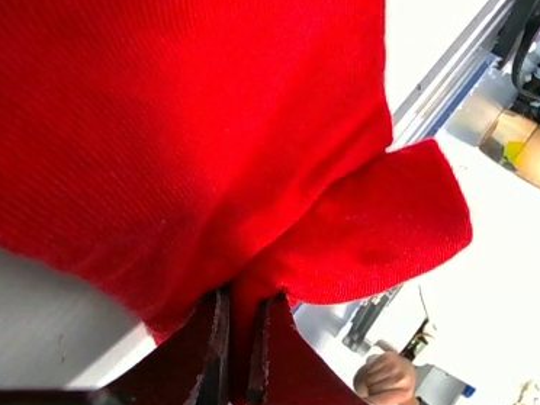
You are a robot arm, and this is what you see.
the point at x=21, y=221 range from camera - 7.6 cm.
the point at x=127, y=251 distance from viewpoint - 10.1 cm.
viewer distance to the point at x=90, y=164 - 8.2 cm.
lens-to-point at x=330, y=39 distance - 12.0 cm.
